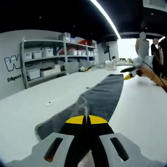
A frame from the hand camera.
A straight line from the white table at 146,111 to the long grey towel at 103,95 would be 20.8 cm long.
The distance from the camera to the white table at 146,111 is 17.1 cm.
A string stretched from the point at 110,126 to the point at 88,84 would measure 42.0 cm.
